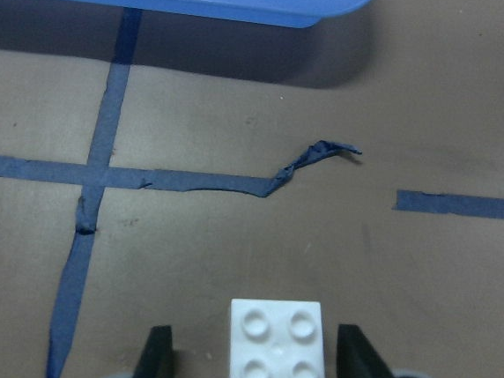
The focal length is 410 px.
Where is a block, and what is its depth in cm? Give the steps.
Pixel: (276, 335)
Opposite edges: (230, 348), (322, 351)
Apparent size = sqrt((322 - 230)^2 + (351 - 348)^2) = 92 px
Actual size: about 3.2 cm
Depth = focal length * actual size / apparent size = 410 * 3.2 / 92 = 14.3 cm
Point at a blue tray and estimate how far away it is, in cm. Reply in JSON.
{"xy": [285, 6], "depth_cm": 18.4}
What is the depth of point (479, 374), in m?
0.159
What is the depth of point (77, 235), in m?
0.174
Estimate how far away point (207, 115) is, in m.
0.200
